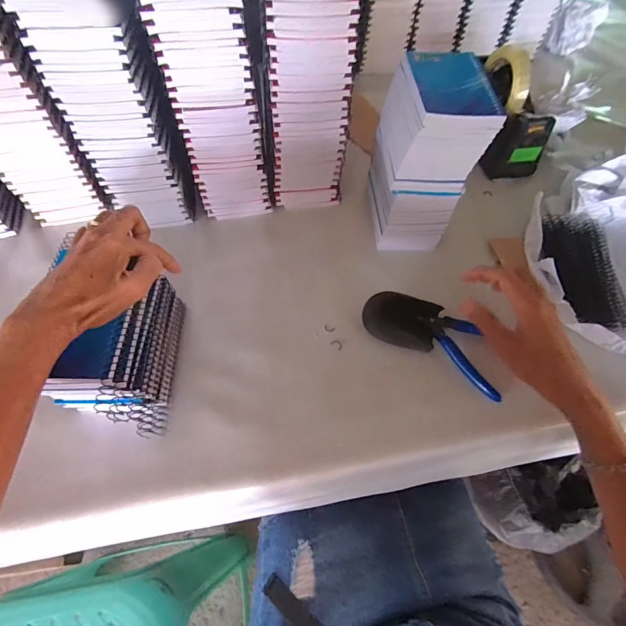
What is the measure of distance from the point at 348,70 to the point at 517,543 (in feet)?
2.901

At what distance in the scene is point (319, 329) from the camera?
441mm

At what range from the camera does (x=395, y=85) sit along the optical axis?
1.415ft

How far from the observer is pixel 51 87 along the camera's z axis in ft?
1.186

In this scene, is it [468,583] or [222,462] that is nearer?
[222,462]

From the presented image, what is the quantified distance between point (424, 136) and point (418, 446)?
31.4cm

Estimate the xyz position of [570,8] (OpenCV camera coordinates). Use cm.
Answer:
(49.6, -58.6, 71.2)

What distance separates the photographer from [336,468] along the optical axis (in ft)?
1.202

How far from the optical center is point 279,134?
0.447 meters

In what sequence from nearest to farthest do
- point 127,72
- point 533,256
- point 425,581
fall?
1. point 127,72
2. point 425,581
3. point 533,256

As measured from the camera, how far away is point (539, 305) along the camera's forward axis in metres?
0.338

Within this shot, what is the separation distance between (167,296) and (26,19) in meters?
0.266

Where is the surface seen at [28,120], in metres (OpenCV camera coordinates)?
(-0.302, -0.204, 0.392)

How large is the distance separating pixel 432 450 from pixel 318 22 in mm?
440

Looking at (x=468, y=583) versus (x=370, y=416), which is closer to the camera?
(x=370, y=416)

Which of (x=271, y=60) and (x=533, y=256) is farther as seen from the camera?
(x=533, y=256)

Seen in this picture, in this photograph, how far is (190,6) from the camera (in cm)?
33.9

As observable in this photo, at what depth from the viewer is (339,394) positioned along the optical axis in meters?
0.399

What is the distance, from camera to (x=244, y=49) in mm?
367

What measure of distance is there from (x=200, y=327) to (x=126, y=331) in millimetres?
111

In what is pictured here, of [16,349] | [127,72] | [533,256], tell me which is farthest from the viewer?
[533,256]

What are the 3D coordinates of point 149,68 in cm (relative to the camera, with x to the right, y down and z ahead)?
(-16.9, -25.3, 38.3)

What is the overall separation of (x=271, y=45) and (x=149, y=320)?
298mm
